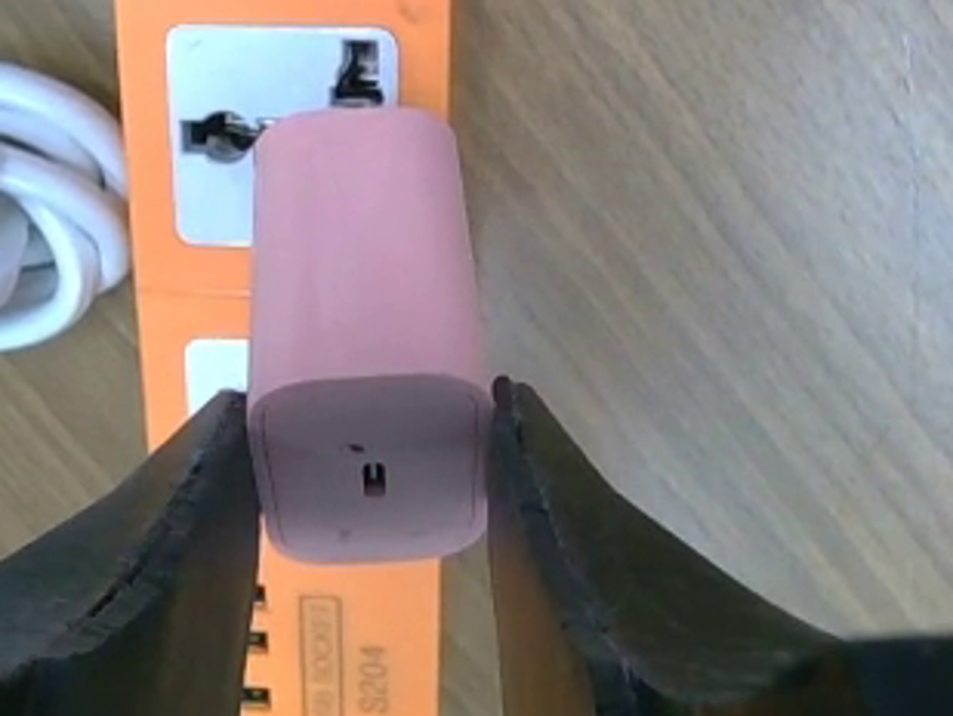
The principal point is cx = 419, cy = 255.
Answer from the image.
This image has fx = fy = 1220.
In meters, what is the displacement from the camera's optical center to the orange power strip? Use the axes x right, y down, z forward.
(-0.036, -0.034, 0.173)

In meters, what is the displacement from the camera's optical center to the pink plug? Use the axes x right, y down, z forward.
(-0.007, 0.003, 0.140)

